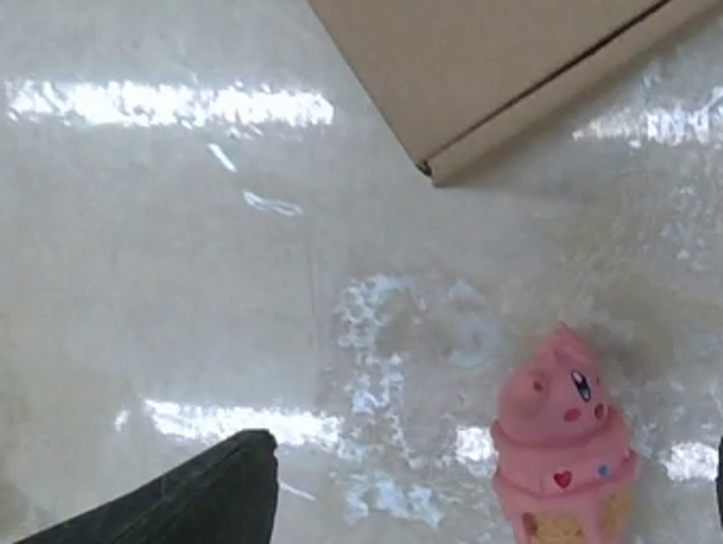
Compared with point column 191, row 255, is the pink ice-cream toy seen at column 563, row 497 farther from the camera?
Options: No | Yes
No
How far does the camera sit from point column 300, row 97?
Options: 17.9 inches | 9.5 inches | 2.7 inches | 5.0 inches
9.5 inches
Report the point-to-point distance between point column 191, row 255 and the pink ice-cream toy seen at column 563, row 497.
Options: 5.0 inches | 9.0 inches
5.0 inches
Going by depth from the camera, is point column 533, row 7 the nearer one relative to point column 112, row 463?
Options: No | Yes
Yes
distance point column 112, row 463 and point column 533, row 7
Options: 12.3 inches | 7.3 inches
7.3 inches
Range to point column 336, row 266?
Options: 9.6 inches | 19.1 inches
9.6 inches
